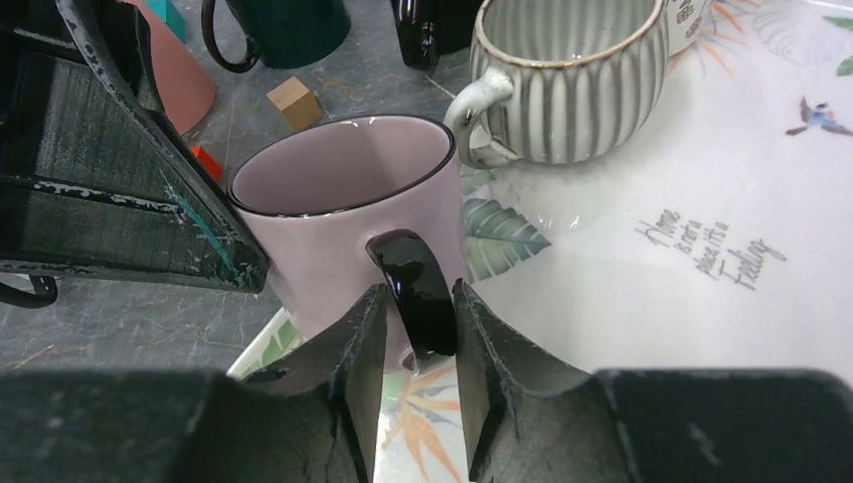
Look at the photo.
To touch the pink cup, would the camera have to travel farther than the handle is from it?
yes
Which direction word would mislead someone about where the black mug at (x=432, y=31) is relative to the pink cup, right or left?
left
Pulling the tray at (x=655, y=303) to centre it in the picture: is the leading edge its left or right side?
left
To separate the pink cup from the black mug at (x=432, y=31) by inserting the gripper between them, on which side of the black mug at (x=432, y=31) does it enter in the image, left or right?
left
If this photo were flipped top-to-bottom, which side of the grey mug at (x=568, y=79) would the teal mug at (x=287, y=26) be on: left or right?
left
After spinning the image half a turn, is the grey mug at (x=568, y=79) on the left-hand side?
yes
